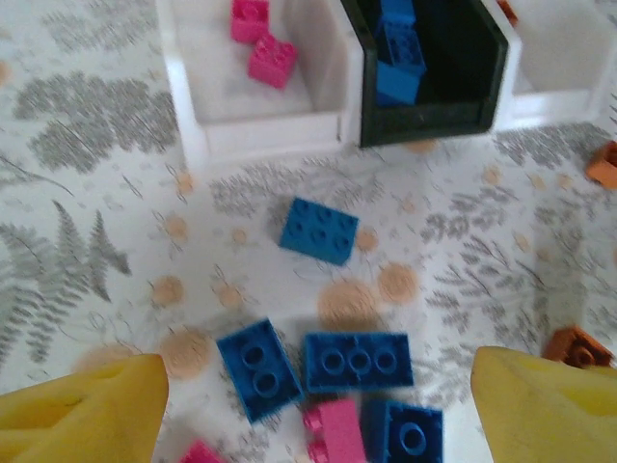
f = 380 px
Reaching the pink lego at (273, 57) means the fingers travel 34 millimetres left, 67 millimetres up and 264 millimetres forward.
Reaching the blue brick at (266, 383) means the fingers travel 27 millimetres left, 92 millimetres down and 79 millimetres forward.
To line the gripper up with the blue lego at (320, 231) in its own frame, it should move 3 millimetres right and 36 millimetres down.
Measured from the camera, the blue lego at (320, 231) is 248 millimetres away.
